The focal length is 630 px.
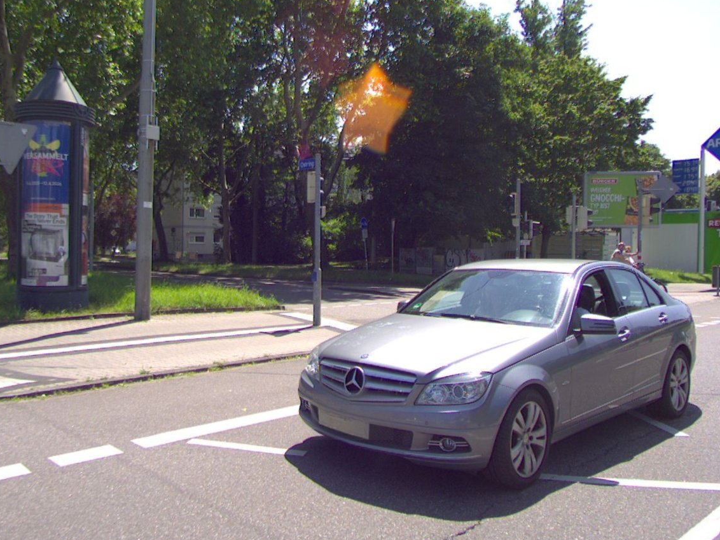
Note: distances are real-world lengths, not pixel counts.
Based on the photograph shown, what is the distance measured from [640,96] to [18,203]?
31501mm

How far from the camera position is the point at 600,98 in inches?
1389

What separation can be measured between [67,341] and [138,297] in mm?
3044

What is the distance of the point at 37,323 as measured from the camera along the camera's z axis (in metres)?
11.5

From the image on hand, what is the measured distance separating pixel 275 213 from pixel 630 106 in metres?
26.8

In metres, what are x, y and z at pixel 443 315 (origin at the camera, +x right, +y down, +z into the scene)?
(0.64, 0.34, 5.10)

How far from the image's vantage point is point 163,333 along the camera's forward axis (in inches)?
427

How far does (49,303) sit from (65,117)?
380 cm

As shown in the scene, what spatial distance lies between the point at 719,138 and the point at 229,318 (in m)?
32.5

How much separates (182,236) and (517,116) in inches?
1832

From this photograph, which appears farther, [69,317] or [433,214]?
[433,214]

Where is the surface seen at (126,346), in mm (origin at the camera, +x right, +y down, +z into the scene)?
(-3681, 1169, 9608)

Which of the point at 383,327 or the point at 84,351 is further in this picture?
the point at 84,351

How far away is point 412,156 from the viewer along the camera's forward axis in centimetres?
3362

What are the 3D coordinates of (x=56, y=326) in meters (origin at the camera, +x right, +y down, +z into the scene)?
(-5.66, 1.03, 11.21)

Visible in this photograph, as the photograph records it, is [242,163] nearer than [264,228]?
Yes

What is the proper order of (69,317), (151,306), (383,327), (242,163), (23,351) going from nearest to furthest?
1. (383,327)
2. (23,351)
3. (69,317)
4. (151,306)
5. (242,163)

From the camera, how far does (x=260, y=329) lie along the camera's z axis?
12.0m

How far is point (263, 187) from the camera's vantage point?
50.5 m

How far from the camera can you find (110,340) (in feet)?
33.0

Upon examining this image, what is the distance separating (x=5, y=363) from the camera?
314 inches

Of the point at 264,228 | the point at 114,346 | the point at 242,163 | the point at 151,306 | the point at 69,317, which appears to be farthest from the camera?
the point at 264,228

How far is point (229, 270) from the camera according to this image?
34.9 metres
